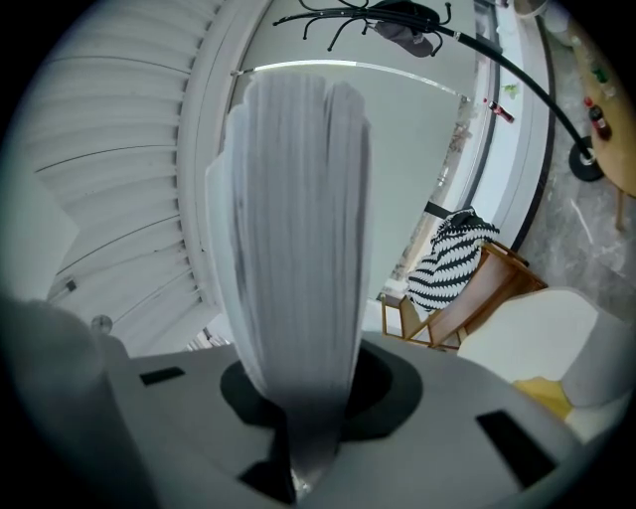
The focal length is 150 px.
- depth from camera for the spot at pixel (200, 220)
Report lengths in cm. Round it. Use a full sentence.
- From the viewpoint of this photo, the spot at pixel (200, 220) is 131 centimeters away.
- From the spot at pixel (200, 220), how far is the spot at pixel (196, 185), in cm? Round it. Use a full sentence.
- The distance from the spot at pixel (200, 220) to the spot at pixel (196, 185) is 36 centimeters.
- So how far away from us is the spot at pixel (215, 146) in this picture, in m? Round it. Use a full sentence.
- The camera is separated from the spot at pixel (215, 146) by 1.00 meters.
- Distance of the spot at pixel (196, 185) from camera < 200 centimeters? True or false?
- true
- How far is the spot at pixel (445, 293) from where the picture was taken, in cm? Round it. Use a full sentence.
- The depth of the spot at pixel (445, 293) is 47 centimeters.
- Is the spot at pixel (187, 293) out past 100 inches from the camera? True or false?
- false
